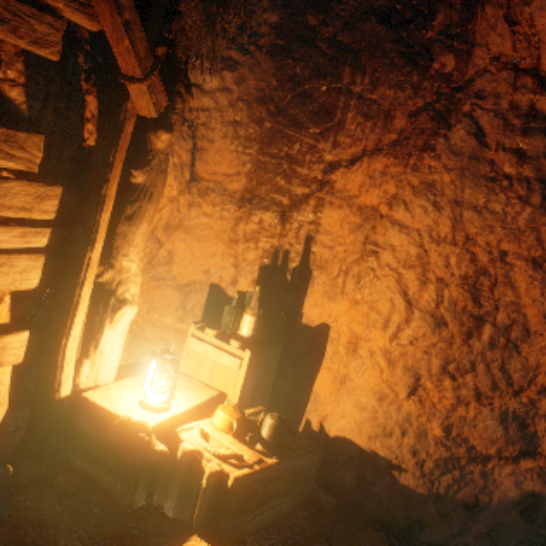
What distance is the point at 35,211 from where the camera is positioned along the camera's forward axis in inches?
137

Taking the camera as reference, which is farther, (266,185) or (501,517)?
(266,185)

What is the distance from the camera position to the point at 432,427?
466 centimetres

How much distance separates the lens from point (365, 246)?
4946 mm

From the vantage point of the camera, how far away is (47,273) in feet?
12.3

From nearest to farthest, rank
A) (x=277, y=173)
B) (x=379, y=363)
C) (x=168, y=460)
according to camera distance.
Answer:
(x=168, y=460)
(x=379, y=363)
(x=277, y=173)

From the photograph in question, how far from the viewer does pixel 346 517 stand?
4521mm

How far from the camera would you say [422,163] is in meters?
4.65

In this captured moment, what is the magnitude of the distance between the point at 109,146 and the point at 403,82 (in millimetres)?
2739

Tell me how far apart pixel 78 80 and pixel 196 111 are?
1654mm

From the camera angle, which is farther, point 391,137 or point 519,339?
point 391,137

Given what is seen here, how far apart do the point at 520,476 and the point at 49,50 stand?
4624 mm

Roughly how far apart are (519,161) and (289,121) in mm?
2151

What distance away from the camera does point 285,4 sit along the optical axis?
5.29 m

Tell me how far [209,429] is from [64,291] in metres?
1.45

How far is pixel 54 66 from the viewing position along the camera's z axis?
11.7ft

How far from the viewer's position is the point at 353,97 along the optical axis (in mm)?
5146

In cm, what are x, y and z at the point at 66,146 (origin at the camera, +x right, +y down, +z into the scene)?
(-146, -90, 373)

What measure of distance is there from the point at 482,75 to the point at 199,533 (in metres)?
4.00

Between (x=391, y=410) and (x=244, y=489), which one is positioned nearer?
(x=244, y=489)

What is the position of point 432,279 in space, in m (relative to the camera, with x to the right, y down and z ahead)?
(1.29, 0.02, 4.64)

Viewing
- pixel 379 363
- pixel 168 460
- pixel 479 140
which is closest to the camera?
pixel 168 460

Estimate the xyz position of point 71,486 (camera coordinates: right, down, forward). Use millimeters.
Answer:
(-1365, 1415, 3780)
